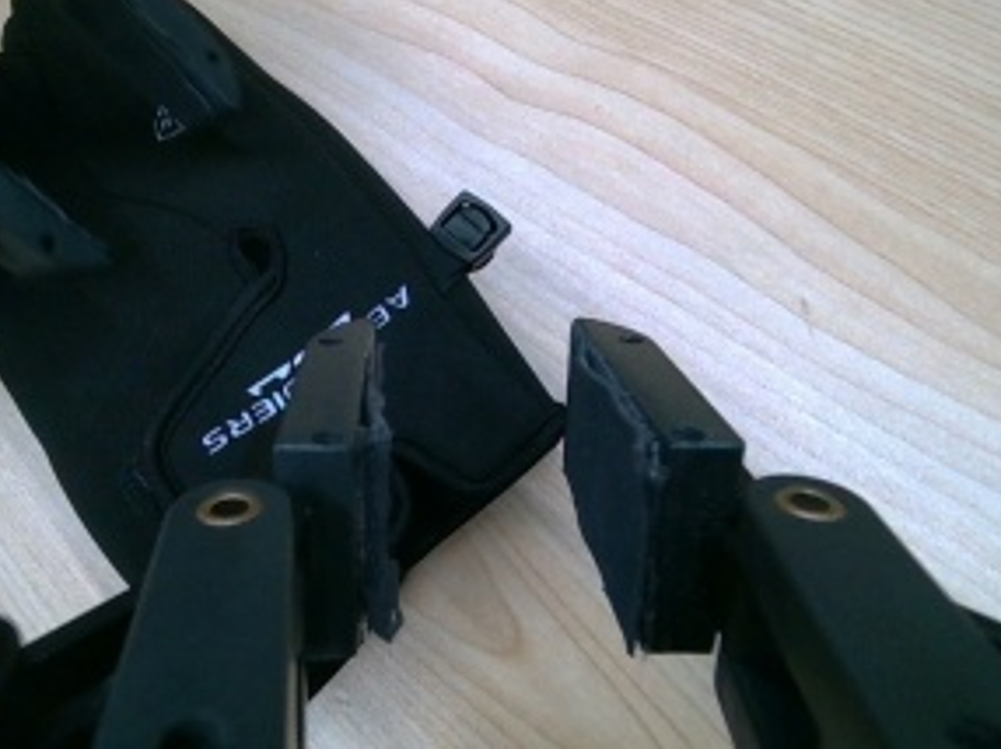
Please work out how wide the small black clip at column 470, row 229 is. Report lengths in inches.
-> 0.5 inches
